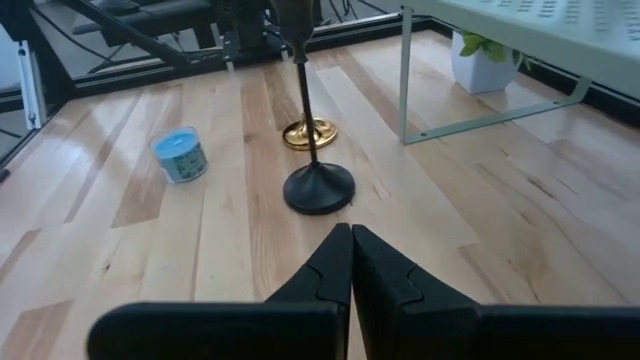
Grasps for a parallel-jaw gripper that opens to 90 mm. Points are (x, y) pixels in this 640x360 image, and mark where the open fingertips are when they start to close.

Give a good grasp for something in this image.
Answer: [[152, 174], [215, 150]]

